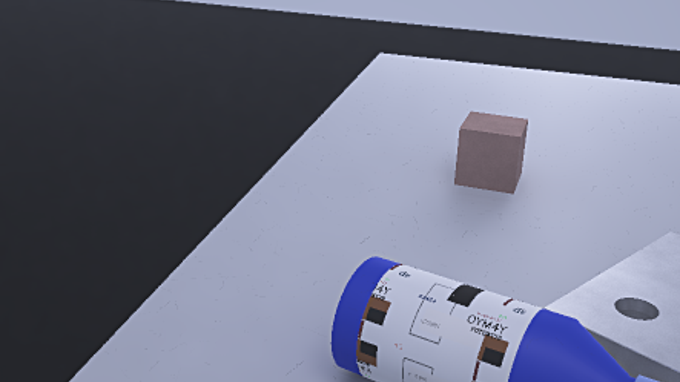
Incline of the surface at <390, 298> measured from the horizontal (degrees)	34
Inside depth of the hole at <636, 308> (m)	0.008
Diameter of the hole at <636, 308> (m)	0.026
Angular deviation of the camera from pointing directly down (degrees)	67
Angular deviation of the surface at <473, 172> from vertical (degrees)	0
